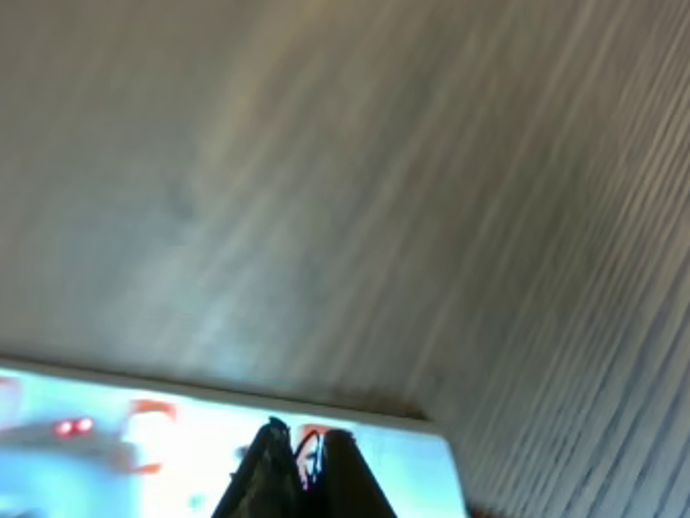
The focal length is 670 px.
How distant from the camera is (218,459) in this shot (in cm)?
21.2

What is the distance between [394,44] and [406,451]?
0.468ft

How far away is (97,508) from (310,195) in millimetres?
121

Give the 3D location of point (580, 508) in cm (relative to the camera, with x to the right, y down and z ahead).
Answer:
(8.1, 8.6, 23.8)

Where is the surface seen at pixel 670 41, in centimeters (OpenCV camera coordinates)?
(11.9, -8.0, 24.2)

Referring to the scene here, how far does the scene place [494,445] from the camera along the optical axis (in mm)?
237

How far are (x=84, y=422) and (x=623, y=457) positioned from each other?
0.596 ft

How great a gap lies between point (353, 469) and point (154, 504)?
151 millimetres

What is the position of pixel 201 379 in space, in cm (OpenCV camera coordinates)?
(-5.1, 4.3, 23.8)

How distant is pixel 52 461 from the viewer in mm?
192

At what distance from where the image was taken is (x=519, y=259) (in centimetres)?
24.0

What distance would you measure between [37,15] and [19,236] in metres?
0.084

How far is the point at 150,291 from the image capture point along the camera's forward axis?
0.237m

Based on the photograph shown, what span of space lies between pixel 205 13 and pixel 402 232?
0.110m

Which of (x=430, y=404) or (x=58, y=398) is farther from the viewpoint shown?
(x=430, y=404)

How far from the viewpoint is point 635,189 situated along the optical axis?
0.241m

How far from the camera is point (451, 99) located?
241mm

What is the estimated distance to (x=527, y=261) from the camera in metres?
0.240

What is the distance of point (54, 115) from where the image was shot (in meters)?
0.240

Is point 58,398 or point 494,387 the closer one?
point 58,398

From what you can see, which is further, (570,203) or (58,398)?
(570,203)
